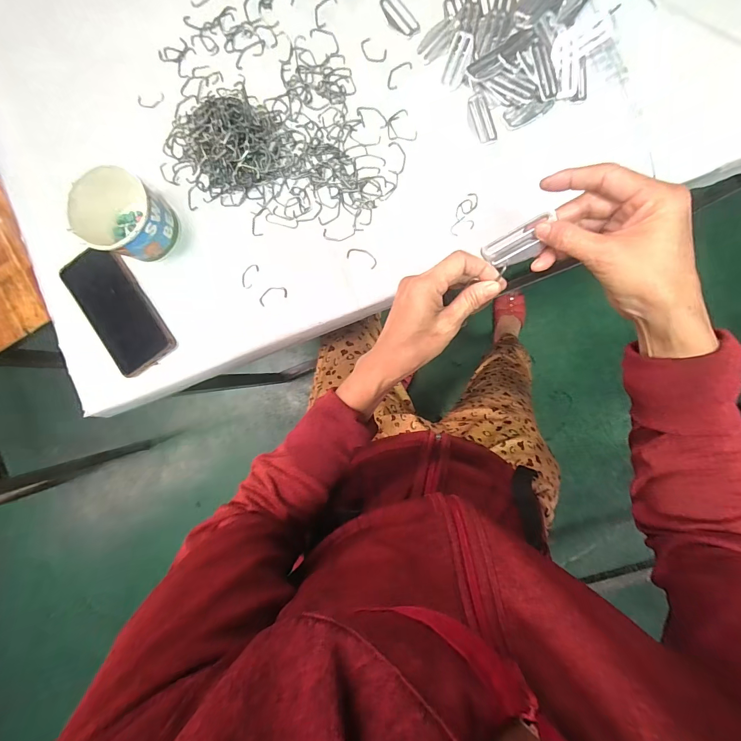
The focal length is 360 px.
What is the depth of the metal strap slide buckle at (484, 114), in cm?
42.6
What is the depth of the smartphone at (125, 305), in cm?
44.6
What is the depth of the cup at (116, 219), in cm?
42.1
